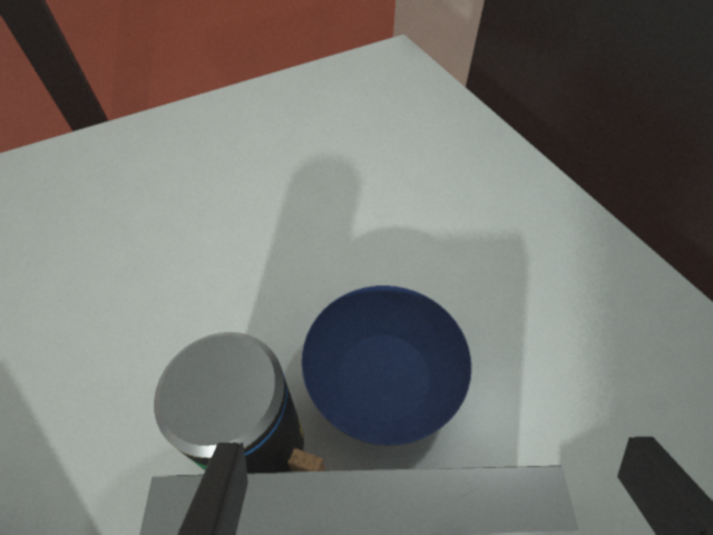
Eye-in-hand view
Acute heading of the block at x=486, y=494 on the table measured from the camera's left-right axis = 1 degree
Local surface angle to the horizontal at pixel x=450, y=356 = 54 degrees
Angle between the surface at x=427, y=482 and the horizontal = 0 degrees
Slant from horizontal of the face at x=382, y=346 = 0 degrees
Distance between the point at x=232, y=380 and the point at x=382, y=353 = 6 inches
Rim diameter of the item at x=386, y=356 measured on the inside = 5 inches
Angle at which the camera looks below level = 55 degrees
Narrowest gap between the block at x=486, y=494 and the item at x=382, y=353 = 1 inch
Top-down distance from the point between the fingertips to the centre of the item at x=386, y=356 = 4 inches
